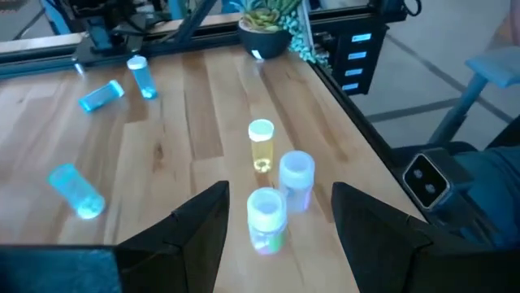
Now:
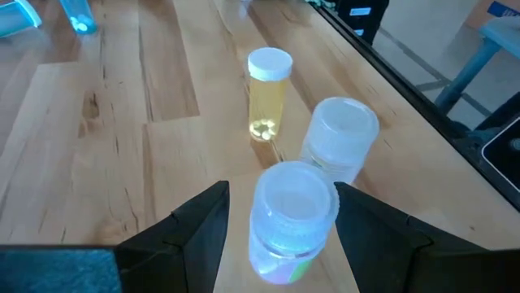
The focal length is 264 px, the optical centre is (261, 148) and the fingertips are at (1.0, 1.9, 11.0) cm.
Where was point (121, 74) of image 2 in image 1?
[174, 128]
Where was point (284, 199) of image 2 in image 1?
[260, 206]
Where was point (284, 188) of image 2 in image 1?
[260, 201]
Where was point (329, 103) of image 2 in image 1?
[288, 156]
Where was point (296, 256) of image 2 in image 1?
[269, 234]
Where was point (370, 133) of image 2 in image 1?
[309, 173]
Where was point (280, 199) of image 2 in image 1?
[257, 206]
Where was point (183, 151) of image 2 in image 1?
[213, 179]
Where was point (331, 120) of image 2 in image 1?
[288, 165]
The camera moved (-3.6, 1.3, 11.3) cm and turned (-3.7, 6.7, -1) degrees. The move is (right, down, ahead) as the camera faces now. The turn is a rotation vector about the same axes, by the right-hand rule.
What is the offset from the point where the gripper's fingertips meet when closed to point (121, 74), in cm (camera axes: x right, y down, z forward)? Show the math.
Same point in image 1: (174, 128)
Lens distortion: small
Without the rotation = (174, 128) rotated by (3.7, -6.7, 1) degrees = (138, 107)
Parallax in y = 107 - 74 = 33 px
Pixels from centre = 107 - 148 = -41 px
Depth = (focal length × move down - pixels from centre × move ahead) / parallax = (264 × 1.3 - (-41) × 11.3) / 33 = (343.2 - (-463.3)) / 33 = 806.5 / 33 = 24.4 cm
Right of the camera ≈ -13.1 cm
Down from the camera ≈ -6.9 cm
Offset = (right, down, depth) - fingertips = (-13.1, -6.9, 24.4) - (1.0, 1.9, 11.0) = (-14.1, -8.8, 13.4) cm
Between the fingers? no
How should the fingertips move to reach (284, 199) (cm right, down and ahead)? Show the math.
Same point in image 1: (260, 206)
Lens distortion: small
Without the rotation = (260, 206) rotated by (3.7, -6.7, 1) degrees = (228, 188)
Parallax in x = 228 - 284 = -56 px
Pixels from centre = 228 - 261 = -33 px
Depth = (focal length × move right - pixels from centre × move ahead) / parallax = (264 × (-3.6) - (-33) × 11.3) / (-56) = (-950.4 - (-372.9)) / (-56) = -577.5 / (-56) = 10.3 cm
Right of the camera = (x - centre x) × depth / focal length = (284 - 261) × 10.3 / 264 = 0.9 cm
Down from the camera = (y - centre y) × depth / focal length = (199 - 148) × 10.3 / 264 = 2.0 cm
Offset = (right, down, depth) - fingertips = (0.9, 2.0, 10.3) - (1.0, 1.9, 11.0) = (-0.1, 0.1, -0.7) cm
Between the fingers? yes
